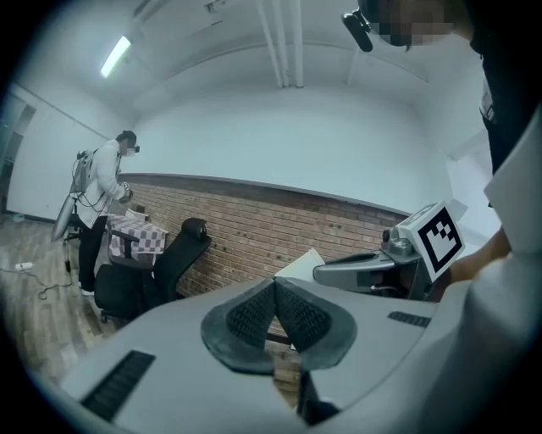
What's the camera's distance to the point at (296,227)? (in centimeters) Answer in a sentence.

Along the camera's viewing axis, the point at (296,227) is 107.6 cm out.

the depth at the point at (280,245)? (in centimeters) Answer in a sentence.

Relative to the camera, the point at (280,245) sits at a depth of 107.4 cm.

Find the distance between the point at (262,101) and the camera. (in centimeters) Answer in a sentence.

The point at (262,101) is at a depth of 119.4 cm.

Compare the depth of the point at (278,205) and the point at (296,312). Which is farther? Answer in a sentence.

Between the point at (278,205) and the point at (296,312), the one lying at greater depth is the point at (278,205).

